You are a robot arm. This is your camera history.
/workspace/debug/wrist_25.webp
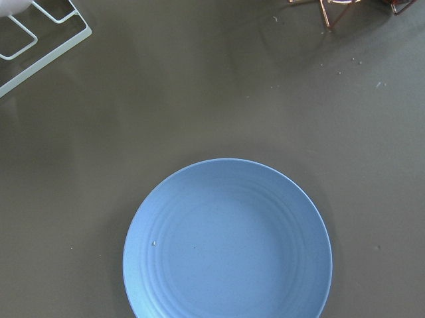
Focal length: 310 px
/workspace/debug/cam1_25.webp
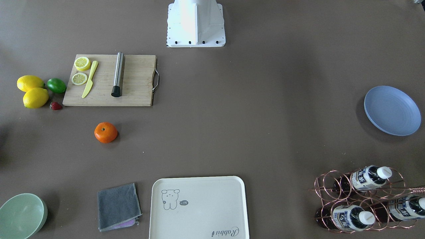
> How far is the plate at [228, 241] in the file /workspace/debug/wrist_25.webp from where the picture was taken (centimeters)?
About 35.8 centimeters.
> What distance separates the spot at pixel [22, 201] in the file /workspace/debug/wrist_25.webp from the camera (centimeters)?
About 35.8 centimeters.
